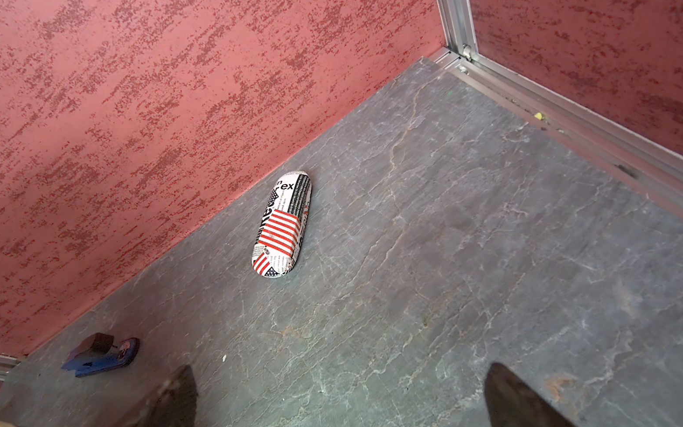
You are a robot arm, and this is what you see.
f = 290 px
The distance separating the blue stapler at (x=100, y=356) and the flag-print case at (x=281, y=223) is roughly 34.9 centimeters.
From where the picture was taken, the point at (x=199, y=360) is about 38.7 centimeters away.
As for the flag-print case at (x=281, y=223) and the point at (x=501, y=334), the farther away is the flag-print case at (x=281, y=223).
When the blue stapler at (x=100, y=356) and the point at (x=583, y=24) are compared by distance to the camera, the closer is the point at (x=583, y=24).
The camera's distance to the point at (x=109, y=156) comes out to 47.2 centimeters.
